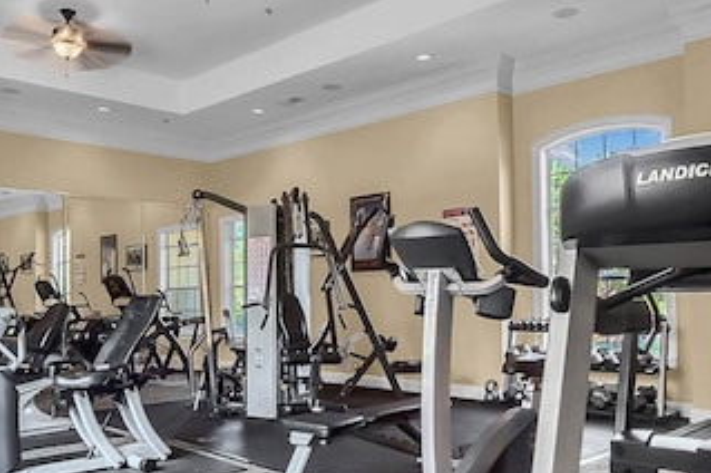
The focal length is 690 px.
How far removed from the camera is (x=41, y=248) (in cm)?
836

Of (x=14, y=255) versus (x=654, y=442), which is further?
(x=14, y=255)

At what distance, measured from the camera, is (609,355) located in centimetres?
628

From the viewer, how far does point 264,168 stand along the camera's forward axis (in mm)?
9768

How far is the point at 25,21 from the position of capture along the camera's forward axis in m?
5.46

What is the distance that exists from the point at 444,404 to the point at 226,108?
6733mm

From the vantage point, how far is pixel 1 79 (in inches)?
281

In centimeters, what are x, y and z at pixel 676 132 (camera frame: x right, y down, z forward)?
(281, -89, 655)

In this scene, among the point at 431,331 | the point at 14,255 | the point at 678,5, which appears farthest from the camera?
the point at 14,255

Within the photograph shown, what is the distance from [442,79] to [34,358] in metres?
5.16

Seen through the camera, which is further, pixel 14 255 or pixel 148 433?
pixel 14 255

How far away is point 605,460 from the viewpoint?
451 cm

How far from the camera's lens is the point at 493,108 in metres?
7.47

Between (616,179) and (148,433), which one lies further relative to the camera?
(148,433)

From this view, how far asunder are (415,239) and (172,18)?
525 centimetres

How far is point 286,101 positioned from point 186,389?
3648 millimetres

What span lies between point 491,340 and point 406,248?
5.13m

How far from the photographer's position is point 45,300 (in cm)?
792

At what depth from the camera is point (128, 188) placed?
370 inches

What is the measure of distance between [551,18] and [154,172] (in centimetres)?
578

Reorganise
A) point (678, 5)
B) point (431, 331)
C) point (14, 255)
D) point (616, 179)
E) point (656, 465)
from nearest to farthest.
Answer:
point (616, 179) → point (431, 331) → point (656, 465) → point (678, 5) → point (14, 255)

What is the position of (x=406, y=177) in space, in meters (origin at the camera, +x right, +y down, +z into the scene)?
(0.56, -0.66, 8.16)

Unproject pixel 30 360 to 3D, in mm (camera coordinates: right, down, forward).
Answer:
(-2229, 845, 4443)
